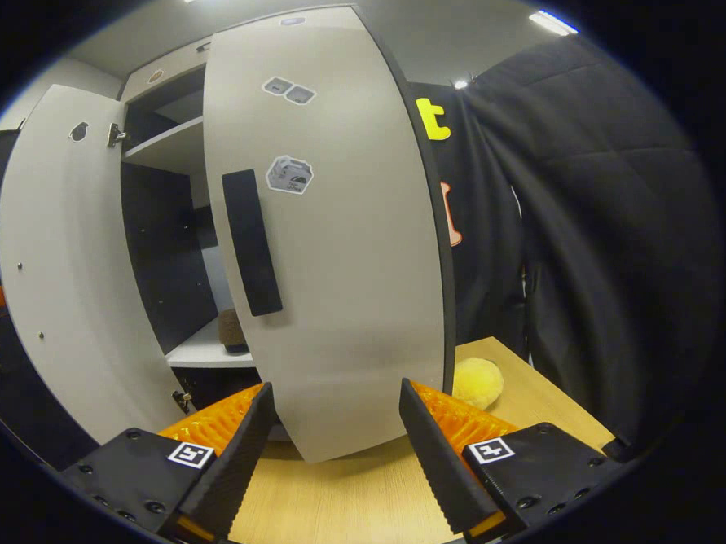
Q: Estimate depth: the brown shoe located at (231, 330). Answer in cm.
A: 37
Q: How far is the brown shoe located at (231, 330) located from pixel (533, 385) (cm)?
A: 75
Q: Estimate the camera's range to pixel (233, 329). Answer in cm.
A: 37
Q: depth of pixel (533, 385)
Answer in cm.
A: 54
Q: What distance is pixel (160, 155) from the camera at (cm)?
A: 36
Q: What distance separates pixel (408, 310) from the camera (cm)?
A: 31
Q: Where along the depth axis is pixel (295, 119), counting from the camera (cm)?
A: 23
